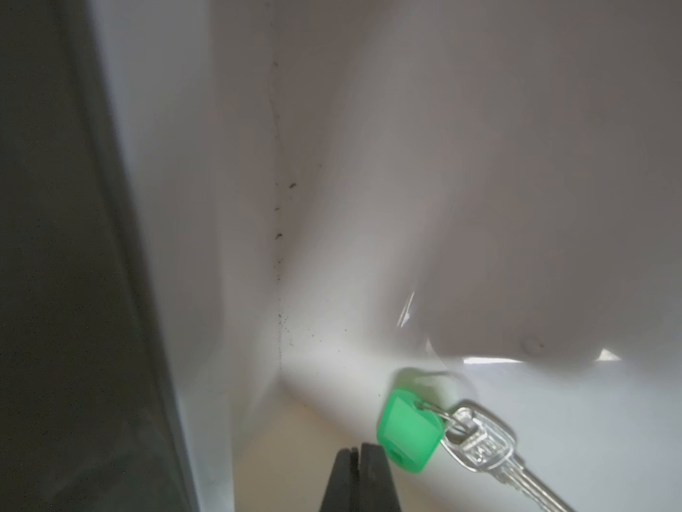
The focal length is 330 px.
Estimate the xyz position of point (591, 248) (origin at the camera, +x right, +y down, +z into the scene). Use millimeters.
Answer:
(61, -2, 83)

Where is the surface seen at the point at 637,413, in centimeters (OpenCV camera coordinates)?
(8.0, 4.0, 9.1)

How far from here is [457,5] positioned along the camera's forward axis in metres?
0.081

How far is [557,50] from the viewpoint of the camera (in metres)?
0.076

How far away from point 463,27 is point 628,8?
31mm

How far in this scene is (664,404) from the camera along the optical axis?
0.284ft

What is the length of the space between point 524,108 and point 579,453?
102 millimetres

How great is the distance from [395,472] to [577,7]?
0.202 m

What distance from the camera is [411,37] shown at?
8.5 cm

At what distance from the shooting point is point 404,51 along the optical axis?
87 millimetres

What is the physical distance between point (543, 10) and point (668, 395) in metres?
0.092

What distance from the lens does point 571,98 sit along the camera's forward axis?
77 millimetres

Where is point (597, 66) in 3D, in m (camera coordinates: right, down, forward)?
(0.055, -0.038, 0.074)

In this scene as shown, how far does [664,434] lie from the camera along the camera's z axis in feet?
0.293

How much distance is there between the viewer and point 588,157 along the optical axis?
79 mm

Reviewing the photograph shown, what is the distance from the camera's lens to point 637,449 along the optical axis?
0.311 feet

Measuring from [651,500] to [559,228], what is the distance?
0.268 ft
